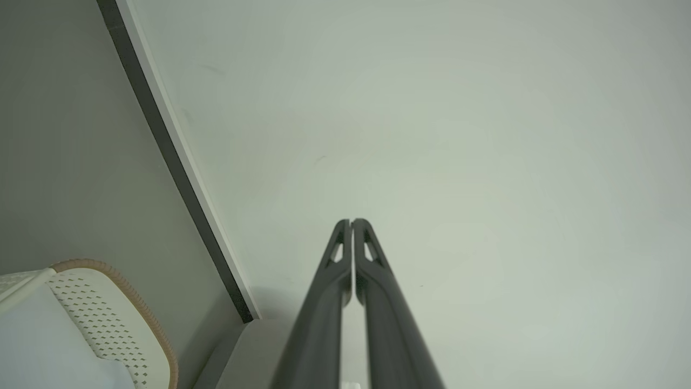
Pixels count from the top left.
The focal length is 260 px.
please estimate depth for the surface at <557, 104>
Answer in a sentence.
The depth of the surface at <557, 104> is 49.7 centimeters.

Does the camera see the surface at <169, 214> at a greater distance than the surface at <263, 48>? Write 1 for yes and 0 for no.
1

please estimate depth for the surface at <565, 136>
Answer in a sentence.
The z-distance from the camera to the surface at <565, 136> is 52.5 centimeters.

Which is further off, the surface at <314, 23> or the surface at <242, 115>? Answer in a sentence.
Of the surface at <314, 23> and the surface at <242, 115>, the more distant from the viewpoint is the surface at <242, 115>.

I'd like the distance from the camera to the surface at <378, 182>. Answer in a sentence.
The range from the camera to the surface at <378, 182> is 61.1 centimeters.

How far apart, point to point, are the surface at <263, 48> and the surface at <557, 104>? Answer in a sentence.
The segment joining the surface at <263, 48> and the surface at <557, 104> has a length of 57.7 centimeters.

